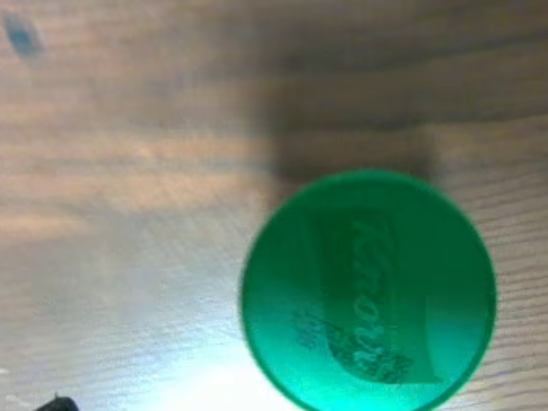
Measure the width of the green lid from the image. Use mm. Roughly is fine. Format: JSON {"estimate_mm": 62}
Where along the depth axis is the green lid, counting from the camera, in mm? Roughly is fine. Format: JSON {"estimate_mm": 125}
